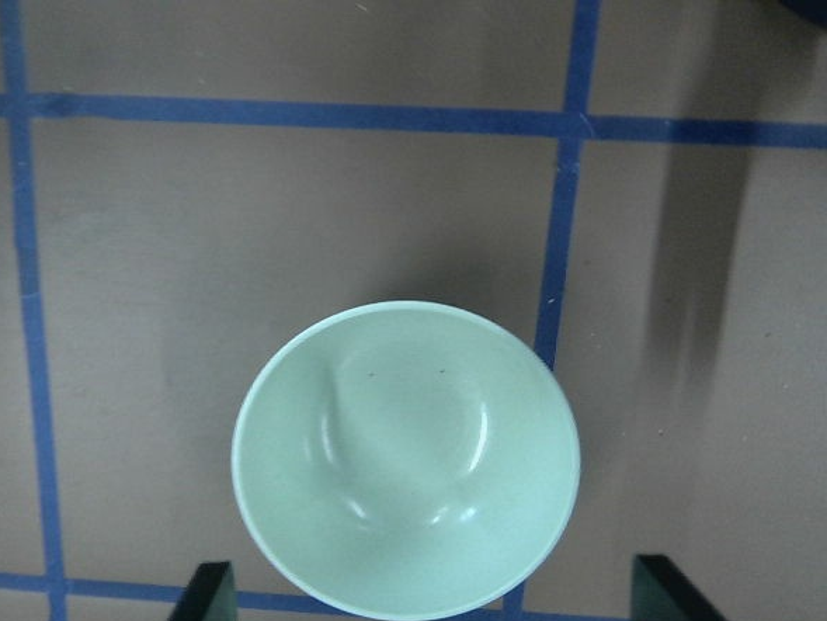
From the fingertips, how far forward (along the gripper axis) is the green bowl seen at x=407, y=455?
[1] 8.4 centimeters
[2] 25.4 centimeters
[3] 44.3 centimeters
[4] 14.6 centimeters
[4] 14.6 centimeters

